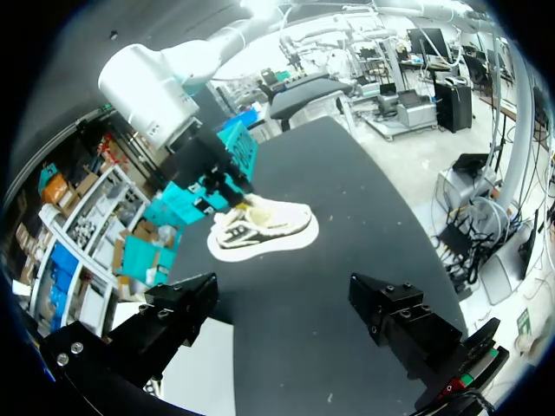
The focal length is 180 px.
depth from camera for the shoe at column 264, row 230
about 12.4 inches
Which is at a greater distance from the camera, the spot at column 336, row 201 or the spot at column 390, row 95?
the spot at column 390, row 95
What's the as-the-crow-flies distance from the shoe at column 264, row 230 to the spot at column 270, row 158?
about 17.1 inches
